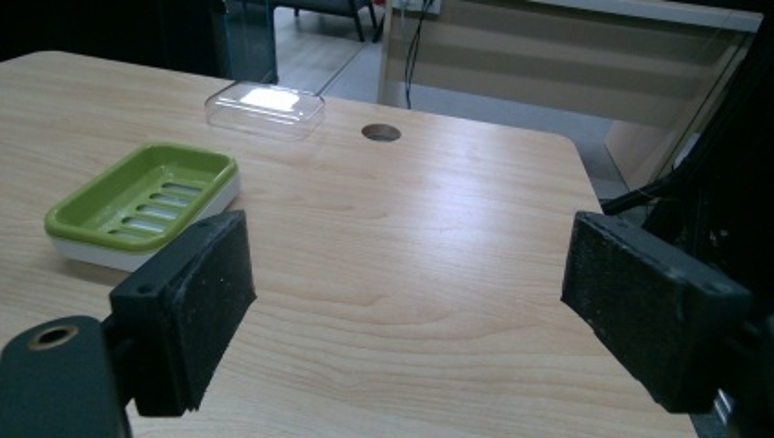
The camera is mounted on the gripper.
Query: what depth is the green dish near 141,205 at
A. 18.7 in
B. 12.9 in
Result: B
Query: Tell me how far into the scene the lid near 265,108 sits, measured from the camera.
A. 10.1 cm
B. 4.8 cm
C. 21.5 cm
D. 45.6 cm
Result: D
